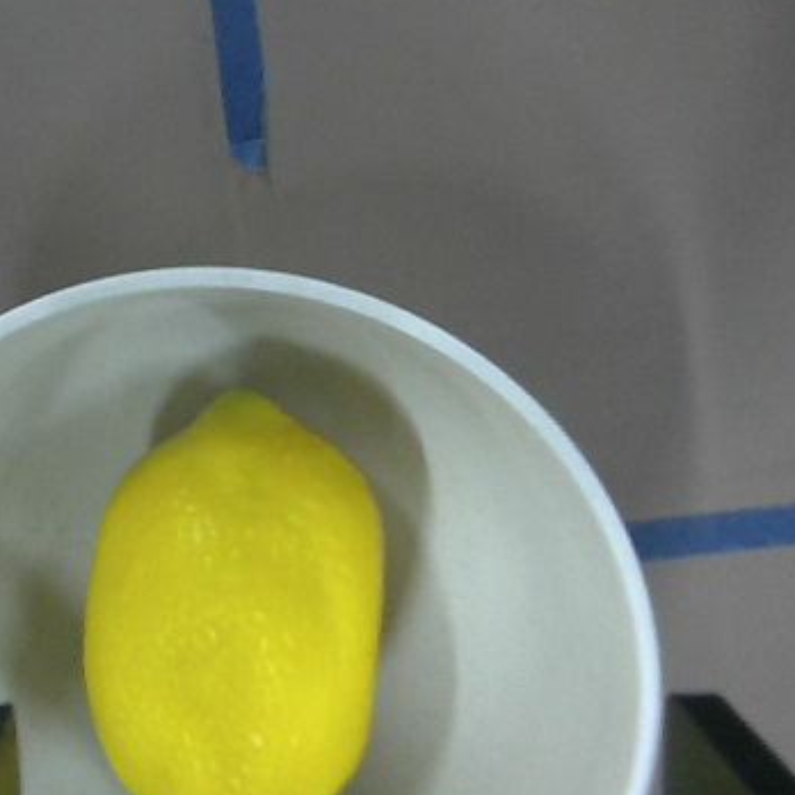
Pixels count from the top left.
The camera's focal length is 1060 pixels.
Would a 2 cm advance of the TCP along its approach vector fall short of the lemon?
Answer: yes
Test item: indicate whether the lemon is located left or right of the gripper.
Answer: left
